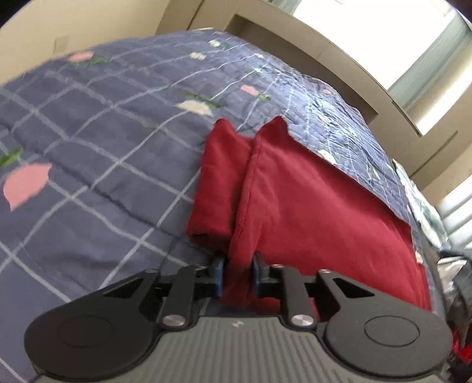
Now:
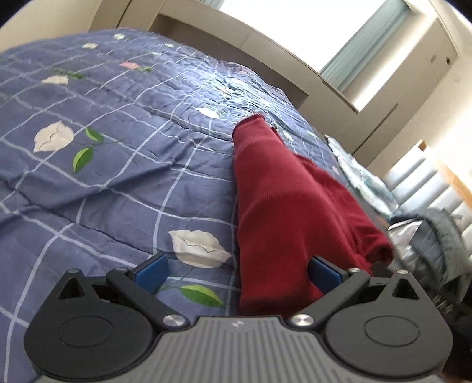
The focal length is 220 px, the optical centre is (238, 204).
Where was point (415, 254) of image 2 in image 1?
[455, 290]
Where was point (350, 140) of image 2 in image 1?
[410, 163]
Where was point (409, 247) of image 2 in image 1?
[451, 283]
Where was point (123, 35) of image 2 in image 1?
[218, 42]
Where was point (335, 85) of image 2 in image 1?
[401, 105]
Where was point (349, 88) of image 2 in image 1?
[413, 109]
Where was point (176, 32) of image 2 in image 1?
[249, 34]
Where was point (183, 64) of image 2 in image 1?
[282, 83]
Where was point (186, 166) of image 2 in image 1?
hidden
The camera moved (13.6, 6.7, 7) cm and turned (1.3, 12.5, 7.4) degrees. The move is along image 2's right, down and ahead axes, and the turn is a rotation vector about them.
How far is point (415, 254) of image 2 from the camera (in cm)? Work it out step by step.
Match in image 1: (455, 290)
Lens distortion: too large to triangulate
Estimated depth ≈ 55.5 cm
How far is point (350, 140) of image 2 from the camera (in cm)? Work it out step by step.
Match in image 1: (410, 163)
Lens distortion: too large to triangulate
Estimated depth ≈ 183.3 cm
